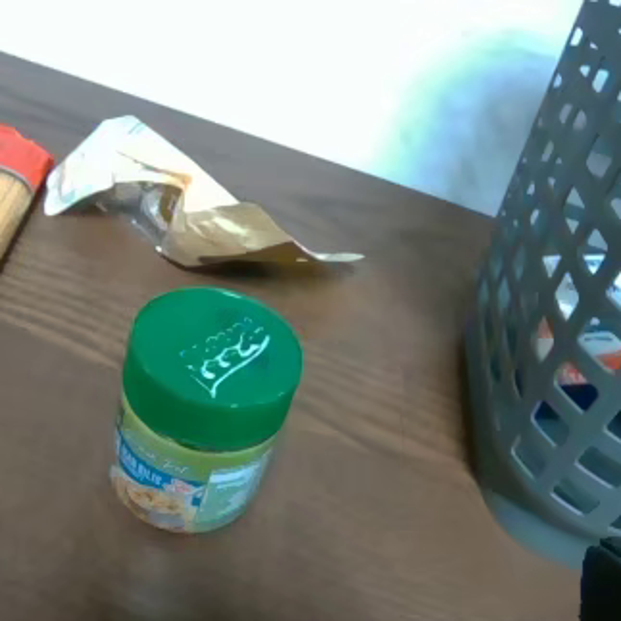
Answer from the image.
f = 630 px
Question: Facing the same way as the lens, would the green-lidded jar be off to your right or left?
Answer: left

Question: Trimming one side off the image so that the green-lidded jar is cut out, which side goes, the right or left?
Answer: left

